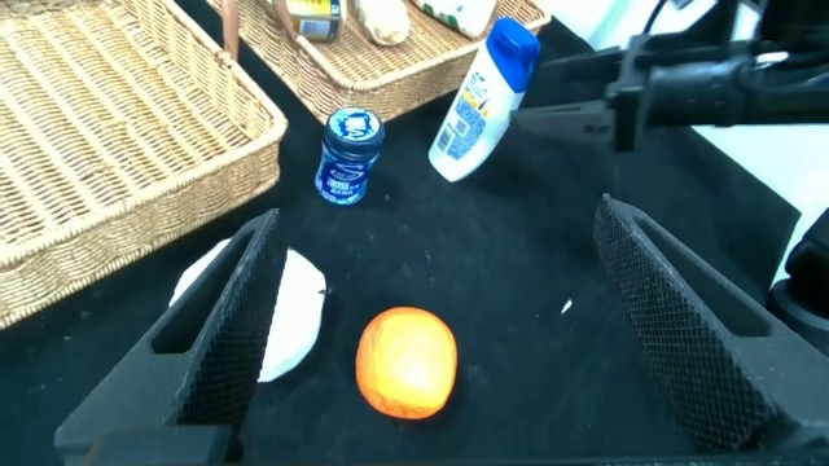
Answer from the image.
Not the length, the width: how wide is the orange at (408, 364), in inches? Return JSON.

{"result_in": 3}

